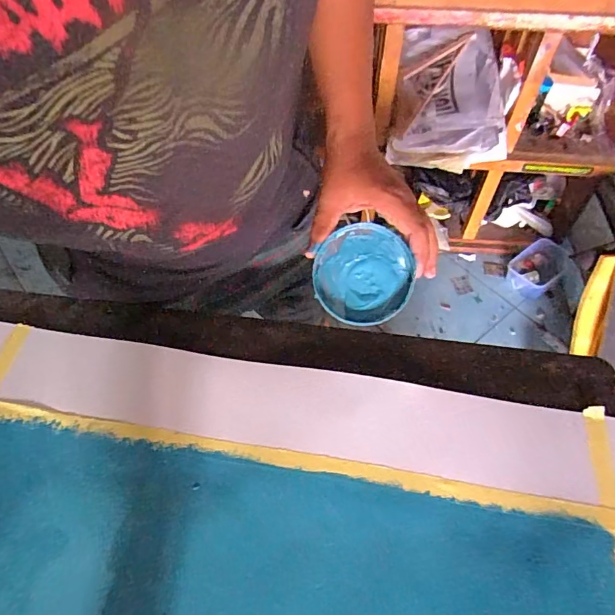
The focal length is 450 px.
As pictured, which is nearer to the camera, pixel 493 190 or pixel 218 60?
pixel 218 60

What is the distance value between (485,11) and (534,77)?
0.208 meters

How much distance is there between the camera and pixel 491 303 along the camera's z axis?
144.2 centimetres

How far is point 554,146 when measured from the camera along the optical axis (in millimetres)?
1346

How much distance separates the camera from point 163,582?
397 millimetres

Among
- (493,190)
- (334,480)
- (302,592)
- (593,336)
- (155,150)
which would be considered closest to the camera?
(155,150)

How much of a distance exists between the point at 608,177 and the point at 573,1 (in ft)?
1.922

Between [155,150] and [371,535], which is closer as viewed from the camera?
[155,150]

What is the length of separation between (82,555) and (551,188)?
1.616m

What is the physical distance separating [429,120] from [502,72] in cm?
20.9

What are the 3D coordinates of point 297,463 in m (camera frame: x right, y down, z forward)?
(-0.009, 0.155, 0.450)

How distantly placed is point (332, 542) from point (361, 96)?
1.363 feet

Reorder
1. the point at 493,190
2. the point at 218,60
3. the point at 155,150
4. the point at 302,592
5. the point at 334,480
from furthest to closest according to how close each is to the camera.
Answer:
the point at 493,190
the point at 334,480
the point at 302,592
the point at 155,150
the point at 218,60

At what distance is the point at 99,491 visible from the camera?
437 mm

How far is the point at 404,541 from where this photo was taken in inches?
16.40

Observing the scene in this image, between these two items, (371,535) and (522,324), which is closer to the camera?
(371,535)

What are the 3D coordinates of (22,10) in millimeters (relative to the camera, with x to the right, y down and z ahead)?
(-121, -126, 192)

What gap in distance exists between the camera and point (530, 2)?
3.034ft

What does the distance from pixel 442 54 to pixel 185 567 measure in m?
1.362

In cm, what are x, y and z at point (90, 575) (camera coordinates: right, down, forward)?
(-19.0, 23.5, 39.7)

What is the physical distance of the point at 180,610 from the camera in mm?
387

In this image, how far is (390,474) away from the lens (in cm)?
44.1

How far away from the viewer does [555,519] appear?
1.390 ft
